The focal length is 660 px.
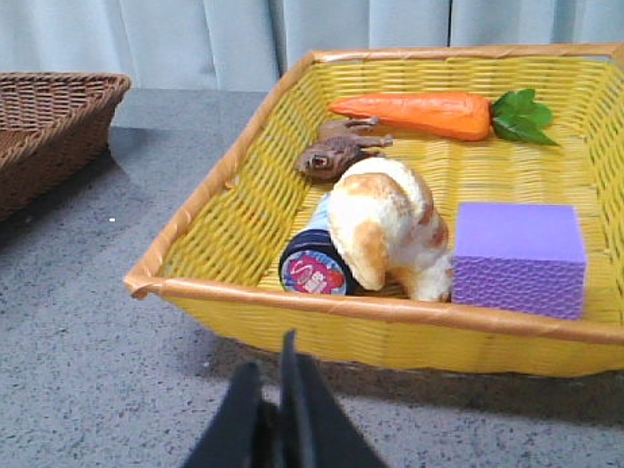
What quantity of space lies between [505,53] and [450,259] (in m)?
0.291

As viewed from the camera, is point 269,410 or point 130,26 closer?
point 269,410

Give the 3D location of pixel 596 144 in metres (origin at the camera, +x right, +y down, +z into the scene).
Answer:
(0.225, -0.071, 0.550)

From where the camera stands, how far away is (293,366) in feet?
0.357

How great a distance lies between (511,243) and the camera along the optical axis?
340 millimetres

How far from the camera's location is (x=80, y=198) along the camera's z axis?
57.0 cm

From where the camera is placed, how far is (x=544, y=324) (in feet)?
0.959

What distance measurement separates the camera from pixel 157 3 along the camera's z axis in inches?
31.16

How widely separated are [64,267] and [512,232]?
0.309 m

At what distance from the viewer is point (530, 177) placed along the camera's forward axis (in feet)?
1.760

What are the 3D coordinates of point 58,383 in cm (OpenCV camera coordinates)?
(-14.2, 8.4, 36.7)

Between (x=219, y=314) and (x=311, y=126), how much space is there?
0.287 metres

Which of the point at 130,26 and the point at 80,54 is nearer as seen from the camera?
the point at 130,26

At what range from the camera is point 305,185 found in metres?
0.538

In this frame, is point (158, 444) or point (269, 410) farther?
point (158, 444)

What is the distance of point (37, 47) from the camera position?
0.888 meters

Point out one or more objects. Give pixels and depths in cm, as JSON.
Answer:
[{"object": "toy carrot", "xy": [419, 115], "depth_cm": 58.2}, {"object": "small round tin", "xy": [312, 266], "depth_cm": 38.2}, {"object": "yellow basket", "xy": [404, 325], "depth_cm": 31.1}, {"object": "purple block", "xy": [519, 255], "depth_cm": 33.0}]
